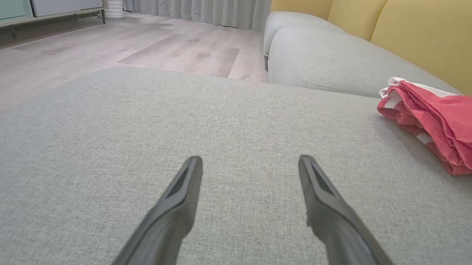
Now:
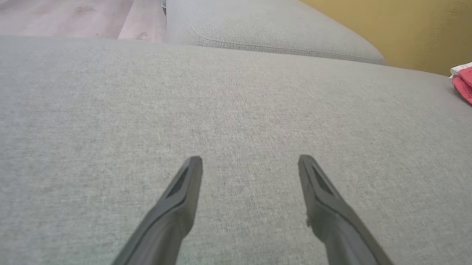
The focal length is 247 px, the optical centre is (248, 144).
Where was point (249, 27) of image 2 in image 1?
[347, 76]
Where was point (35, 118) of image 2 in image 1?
[241, 118]
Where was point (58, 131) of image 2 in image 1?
[254, 126]
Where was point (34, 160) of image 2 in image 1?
[248, 136]
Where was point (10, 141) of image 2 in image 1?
[234, 126]
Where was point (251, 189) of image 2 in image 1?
[361, 168]
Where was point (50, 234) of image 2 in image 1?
[265, 165]
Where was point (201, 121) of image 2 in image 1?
[327, 132]
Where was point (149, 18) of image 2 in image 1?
[251, 63]
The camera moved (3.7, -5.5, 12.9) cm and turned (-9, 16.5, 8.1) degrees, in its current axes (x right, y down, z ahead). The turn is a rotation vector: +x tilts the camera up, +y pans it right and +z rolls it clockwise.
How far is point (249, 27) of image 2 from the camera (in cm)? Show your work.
Same point in image 1: (347, 76)
Lens distortion: small
Corrected for the turn = (347, 76) rotated by (9, -16.5, -8.1) degrees = (262, 29)
Disparity in x = 262 - 249 = 13 px
Pixels from centre = 262 - 248 = 14 px
Depth = (focal length · move right - pixels from centre · move ahead) / disparity = (247 · 3.7 - 14 · 12.9) / 13 = (913.9 - 180.6) / 13 = 733.3 / 13 = 56.4 cm
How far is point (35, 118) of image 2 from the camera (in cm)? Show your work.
Same point in image 1: (241, 118)
Lens distortion: too large to triangulate
Estimated depth ≈ 15.8 cm
